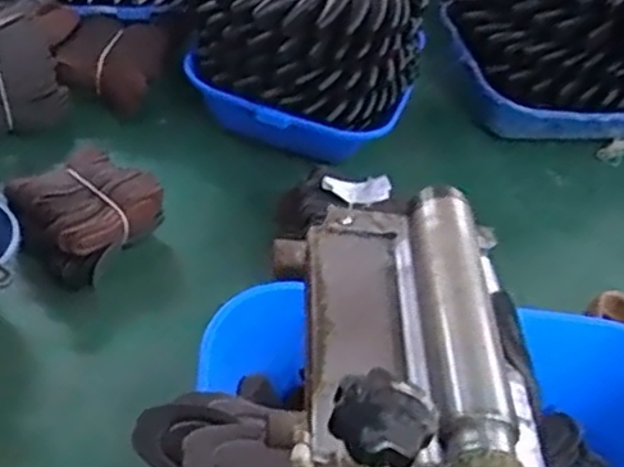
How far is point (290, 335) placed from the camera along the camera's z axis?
93.5 centimetres

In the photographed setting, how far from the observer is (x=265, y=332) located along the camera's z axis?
946 millimetres

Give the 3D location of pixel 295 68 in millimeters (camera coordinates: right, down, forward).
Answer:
(-37, -356, 1743)

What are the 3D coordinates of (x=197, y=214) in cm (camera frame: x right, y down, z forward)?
(-26.2, -4.4, 183.8)

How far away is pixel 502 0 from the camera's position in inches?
79.57

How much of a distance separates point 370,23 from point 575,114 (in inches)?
22.37

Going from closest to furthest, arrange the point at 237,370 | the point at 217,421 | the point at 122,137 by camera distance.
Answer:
the point at 217,421 < the point at 237,370 < the point at 122,137

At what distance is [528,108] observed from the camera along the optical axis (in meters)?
1.97

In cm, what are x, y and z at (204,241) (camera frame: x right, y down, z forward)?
(-24.3, 1.7, 180.4)

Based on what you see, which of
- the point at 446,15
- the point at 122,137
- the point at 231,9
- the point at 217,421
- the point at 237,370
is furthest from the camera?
the point at 446,15

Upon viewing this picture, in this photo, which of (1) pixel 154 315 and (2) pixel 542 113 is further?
(2) pixel 542 113

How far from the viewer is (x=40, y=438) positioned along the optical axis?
142.0 cm

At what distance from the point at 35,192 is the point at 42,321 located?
0.901ft

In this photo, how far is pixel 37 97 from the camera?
195.8 cm

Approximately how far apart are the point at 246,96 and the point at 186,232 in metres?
0.35

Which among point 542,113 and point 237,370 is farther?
point 542,113

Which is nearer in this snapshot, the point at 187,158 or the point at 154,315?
the point at 154,315

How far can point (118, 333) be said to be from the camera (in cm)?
159.5

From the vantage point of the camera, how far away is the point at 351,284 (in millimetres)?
492

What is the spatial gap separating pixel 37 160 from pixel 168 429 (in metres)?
1.32

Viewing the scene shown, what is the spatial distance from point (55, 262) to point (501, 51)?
119.0cm

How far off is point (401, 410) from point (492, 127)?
6.069ft

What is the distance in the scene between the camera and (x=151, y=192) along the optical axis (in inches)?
64.64
